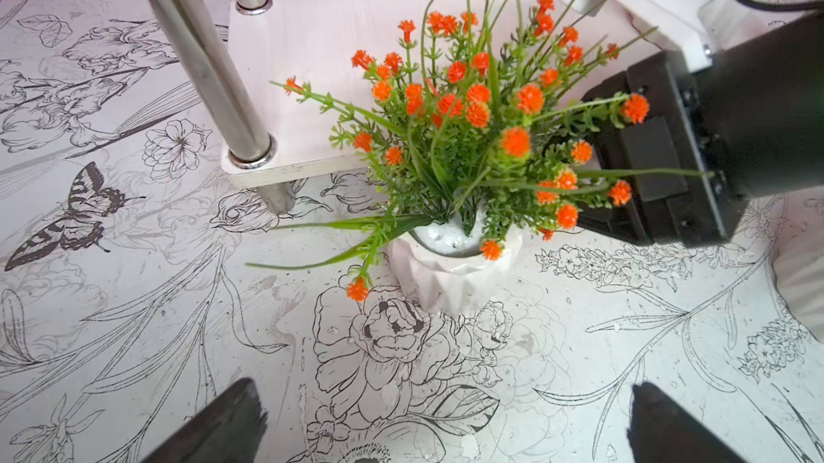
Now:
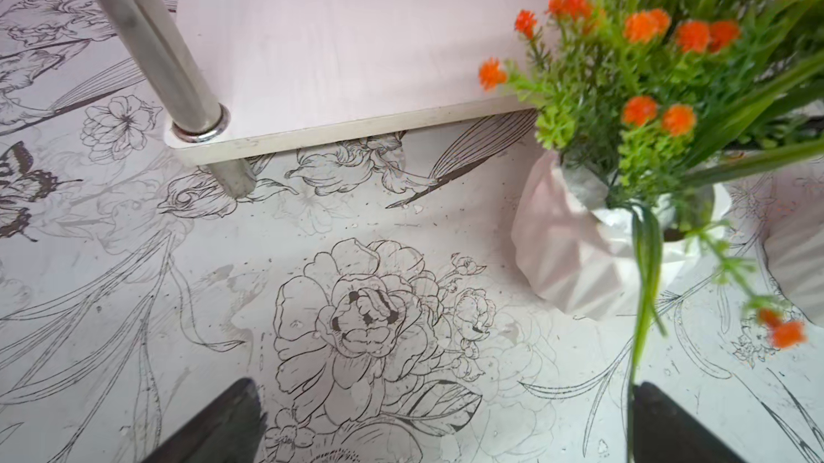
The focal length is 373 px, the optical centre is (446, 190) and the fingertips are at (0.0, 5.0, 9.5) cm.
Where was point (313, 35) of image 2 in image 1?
[346, 67]
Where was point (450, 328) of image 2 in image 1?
[471, 337]
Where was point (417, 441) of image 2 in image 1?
[440, 439]
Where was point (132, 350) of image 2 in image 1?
[193, 350]
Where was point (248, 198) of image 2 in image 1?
[288, 215]
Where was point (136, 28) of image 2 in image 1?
[208, 78]
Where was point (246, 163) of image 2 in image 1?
[288, 183]
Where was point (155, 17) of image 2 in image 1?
[222, 67]
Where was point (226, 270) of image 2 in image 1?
[271, 280]
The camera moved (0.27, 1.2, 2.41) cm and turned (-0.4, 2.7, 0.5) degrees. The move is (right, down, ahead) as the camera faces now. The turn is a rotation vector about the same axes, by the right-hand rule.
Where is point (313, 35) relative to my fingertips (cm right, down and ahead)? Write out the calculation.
Same point in image 1: (346, 67)
Lens distortion: small
With the camera's turn undone = (346, 67) rotated by (0.4, -2.7, -0.5) degrees = (326, 63)
Shift in y = 63 − 35 = 28 px
Pixels from centre = 63 − 190 = -127 px
Depth = (focal length × move down − pixels from centre × move ahead) ÷ shift = (373 × 1.2 − (-127) × 2.41) ÷ 28 = (447.6 − (-306.07)) ÷ 28 = 753.67 ÷ 28 = 26.9 cm
Right of the camera ≈ -9.6 cm
Down from the camera ≈ -10.6 cm
From the fingertips = (right, down, depth) − fingertips = (-9.6, -10.6, 26.9) − (0.0, 5.0, 9.5) = (-9.6, -15.6, 17.4) cm
If I closed now, would that point be between the fingertips? no
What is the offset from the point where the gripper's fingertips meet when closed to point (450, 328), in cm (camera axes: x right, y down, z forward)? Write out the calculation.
Same point in image 1: (471, 337)
Lens distortion: small
With the camera's turn undone = (471, 337) rotated by (0.4, -2.7, -0.5) degrees = (455, 334)
Shift in y = 334 − 328 = 6 px, too small to triangulate
Depth ≈ 24.0 cm
Right of the camera ≈ 0.3 cm
Down from the camera ≈ 8.3 cm
From the fingertips = (right, down, depth) − fingertips = (0.3, 8.3, 24.0) − (0.0, 5.0, 9.5) = (0.3, 3.3, 14.5) cm
If I closed now, would that point be between the fingertips? no
